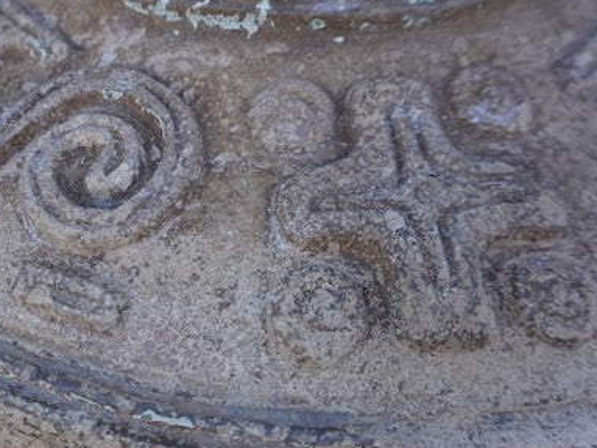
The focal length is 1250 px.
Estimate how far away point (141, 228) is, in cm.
33.6
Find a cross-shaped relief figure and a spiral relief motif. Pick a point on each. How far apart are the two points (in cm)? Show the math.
Cross-shaped relief figure: pixel (418, 214), depth ≈ 33.1 cm
Spiral relief motif: pixel (109, 163), depth ≈ 34.6 cm
Offset across the image ≈ 8.3 cm
Depth offset = 34.6 − 33.1 = 1.5 cm
Distance = √(offset across the image² + depth offset²) = √(8.3² + 1.5²) = 8.4 cm
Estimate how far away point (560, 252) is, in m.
0.330
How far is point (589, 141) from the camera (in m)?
0.353
